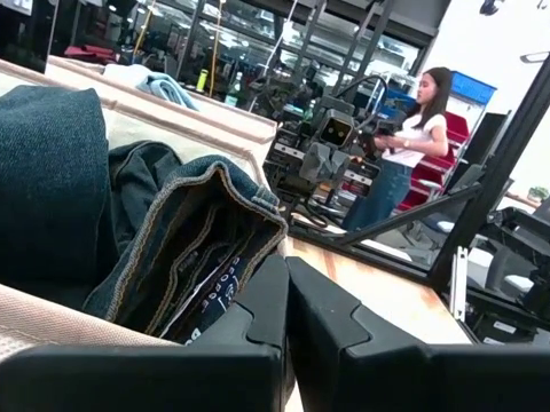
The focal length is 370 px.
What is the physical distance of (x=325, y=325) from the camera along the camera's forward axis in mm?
65

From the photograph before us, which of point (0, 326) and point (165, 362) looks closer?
point (165, 362)

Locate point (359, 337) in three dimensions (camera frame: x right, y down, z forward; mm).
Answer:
(14, 21, 61)

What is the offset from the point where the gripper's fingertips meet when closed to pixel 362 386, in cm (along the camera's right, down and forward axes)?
(0.9, 0.4, -6.0)

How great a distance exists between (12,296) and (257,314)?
0.291 ft

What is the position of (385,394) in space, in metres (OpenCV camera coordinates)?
(0.013, 0.022, 0.043)

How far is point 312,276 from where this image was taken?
0.09m

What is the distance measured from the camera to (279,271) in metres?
0.09

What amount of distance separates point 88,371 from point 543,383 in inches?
1.69

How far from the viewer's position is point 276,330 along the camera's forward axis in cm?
6.4

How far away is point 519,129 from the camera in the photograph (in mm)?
710

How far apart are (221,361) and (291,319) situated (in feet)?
0.18

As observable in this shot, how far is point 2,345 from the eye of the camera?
0.11m

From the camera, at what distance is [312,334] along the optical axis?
74 mm

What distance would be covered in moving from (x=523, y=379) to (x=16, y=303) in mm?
127

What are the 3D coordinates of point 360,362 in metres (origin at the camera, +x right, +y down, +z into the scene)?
(0.012, 0.022, 0.052)

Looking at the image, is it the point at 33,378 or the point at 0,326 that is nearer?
the point at 33,378

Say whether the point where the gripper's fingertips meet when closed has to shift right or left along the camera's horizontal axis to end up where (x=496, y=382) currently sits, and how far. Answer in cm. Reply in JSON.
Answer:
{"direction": "right", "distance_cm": 1.8}

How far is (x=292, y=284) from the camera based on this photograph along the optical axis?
0.09m

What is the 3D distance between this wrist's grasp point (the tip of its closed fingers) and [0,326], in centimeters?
8.9

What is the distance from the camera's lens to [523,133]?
27.91 inches

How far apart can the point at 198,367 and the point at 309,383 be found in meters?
0.05
